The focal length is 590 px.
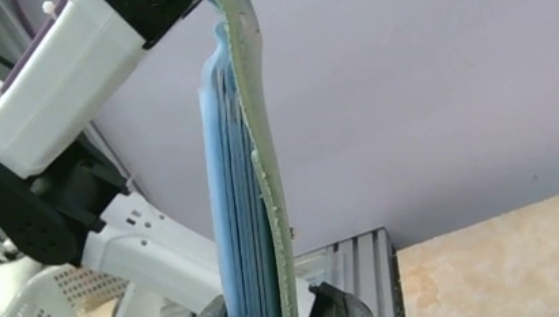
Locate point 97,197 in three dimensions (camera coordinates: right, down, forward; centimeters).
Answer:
(-15.2, 3.4, 49.8)

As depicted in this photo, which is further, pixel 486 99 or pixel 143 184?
pixel 143 184

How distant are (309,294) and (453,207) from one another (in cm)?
35.5

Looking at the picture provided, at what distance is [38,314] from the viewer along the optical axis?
3.108 ft

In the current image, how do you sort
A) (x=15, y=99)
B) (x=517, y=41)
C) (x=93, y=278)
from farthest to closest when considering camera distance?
1. (x=93, y=278)
2. (x=517, y=41)
3. (x=15, y=99)

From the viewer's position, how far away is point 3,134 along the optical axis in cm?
43.9

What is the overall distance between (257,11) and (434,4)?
0.662 ft

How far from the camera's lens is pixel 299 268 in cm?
83.6

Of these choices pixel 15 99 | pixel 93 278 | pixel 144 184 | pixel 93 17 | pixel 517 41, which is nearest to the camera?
pixel 93 17

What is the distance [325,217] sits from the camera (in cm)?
82.8

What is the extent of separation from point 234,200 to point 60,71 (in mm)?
301

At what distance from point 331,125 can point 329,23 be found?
0.129 meters

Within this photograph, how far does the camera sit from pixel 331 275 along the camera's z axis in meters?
0.789

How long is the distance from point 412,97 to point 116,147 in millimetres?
396

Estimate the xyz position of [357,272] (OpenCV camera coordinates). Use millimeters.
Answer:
(102, 150, 759)

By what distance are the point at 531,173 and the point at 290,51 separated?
35.0 cm

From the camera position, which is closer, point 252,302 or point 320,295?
point 252,302

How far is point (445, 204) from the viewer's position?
795mm

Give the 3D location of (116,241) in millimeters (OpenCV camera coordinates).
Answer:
(-133, 68, 482)

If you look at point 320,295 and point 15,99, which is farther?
point 320,295

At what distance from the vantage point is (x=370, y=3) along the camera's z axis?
0.687 meters

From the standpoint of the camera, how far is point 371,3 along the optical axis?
687mm

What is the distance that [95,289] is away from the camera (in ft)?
3.198
